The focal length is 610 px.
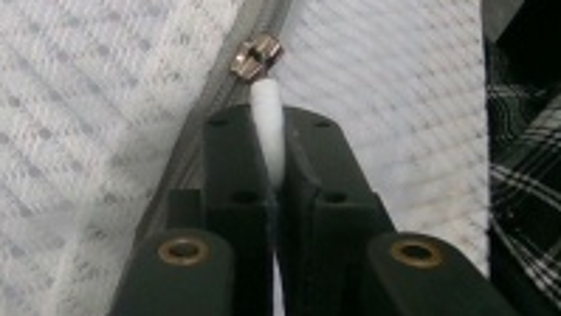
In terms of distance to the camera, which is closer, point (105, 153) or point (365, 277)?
point (365, 277)

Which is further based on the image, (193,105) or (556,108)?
(556,108)

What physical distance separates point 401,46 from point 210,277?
134 millimetres

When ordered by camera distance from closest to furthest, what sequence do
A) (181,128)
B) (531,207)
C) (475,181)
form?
(181,128)
(475,181)
(531,207)

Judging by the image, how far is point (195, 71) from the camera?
15.5 cm

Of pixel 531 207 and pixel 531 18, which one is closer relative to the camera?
pixel 531 207

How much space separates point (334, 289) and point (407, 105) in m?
0.106

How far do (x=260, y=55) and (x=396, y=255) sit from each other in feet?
0.282

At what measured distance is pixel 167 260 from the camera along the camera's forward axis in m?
0.073

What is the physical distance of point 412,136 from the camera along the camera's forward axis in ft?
0.578

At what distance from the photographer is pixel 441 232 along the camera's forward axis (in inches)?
6.54

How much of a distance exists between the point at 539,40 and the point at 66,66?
367 millimetres

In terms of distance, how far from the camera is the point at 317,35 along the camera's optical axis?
181mm

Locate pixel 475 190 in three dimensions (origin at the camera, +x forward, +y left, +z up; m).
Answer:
(0.175, -0.053, -0.009)

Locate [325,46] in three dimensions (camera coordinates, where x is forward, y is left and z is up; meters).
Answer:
(0.181, -0.013, 0.032)

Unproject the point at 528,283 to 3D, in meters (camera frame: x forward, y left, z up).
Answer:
(0.253, -0.099, -0.050)

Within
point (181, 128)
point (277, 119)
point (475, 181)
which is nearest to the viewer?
point (277, 119)

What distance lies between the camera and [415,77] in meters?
0.184

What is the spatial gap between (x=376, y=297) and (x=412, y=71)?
124 mm

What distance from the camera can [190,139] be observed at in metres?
0.148

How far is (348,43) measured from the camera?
183 mm

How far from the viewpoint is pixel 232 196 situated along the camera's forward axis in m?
0.089

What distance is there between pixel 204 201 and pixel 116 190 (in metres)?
0.057
